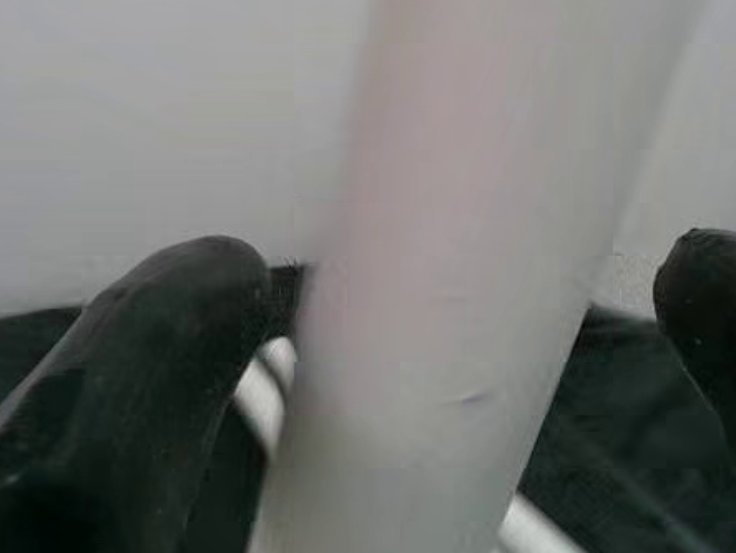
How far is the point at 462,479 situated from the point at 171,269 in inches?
1.90

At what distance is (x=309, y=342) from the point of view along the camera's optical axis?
0.095m

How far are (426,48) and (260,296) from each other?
0.041 metres

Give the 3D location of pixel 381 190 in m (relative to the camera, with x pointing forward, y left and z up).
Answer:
(0.082, -0.002, 0.011)

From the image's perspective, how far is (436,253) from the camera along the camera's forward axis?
0.261ft

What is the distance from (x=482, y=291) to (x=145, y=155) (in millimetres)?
487

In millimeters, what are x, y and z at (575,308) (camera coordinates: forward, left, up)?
(91, -29, -4)

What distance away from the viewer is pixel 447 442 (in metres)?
0.090

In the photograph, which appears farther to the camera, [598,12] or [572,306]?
[572,306]

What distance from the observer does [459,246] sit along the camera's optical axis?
79mm

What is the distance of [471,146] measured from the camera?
0.242ft

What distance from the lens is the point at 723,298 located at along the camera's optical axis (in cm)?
8.2

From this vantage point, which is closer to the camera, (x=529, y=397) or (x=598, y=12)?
(x=598, y=12)

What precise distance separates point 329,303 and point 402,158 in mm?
24

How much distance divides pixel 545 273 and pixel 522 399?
0.020 meters

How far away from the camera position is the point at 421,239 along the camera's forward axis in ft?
0.262

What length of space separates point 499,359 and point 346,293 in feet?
0.071

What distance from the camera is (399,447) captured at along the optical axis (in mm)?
90

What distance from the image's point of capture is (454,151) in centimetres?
7.5

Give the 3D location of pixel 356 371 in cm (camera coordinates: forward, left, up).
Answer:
(8.9, 0.1, -1.2)
